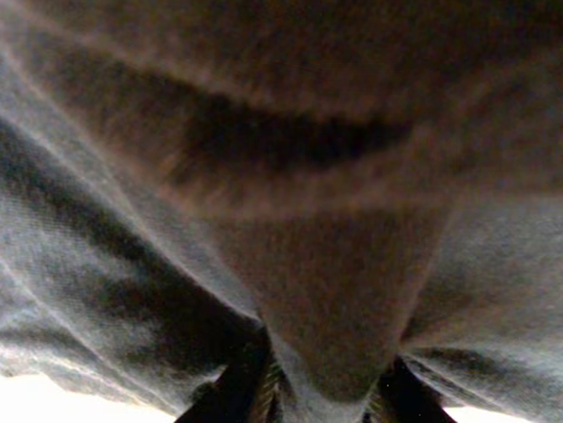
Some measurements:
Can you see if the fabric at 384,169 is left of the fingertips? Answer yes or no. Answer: No.
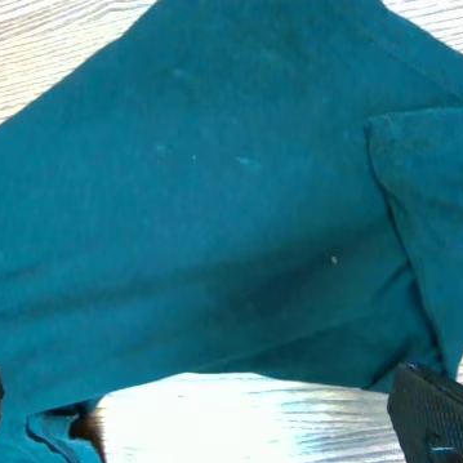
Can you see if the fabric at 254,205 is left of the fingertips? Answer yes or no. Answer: No.
